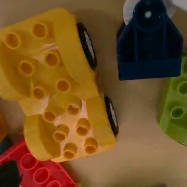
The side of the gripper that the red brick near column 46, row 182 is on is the left.
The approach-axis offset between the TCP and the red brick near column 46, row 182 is 1.5 in.
